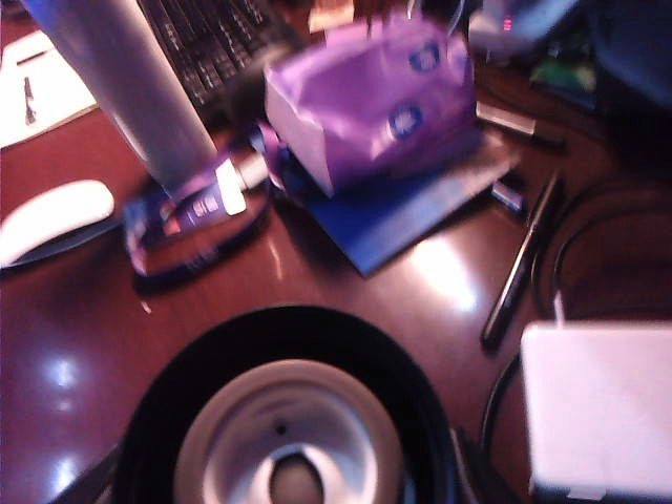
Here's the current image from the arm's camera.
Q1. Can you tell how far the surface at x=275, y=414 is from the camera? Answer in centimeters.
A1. 9.5 centimeters

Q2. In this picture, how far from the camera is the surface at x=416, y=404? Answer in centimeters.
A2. 9.3 centimeters

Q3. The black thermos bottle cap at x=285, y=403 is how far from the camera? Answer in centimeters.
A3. 9.5 centimeters

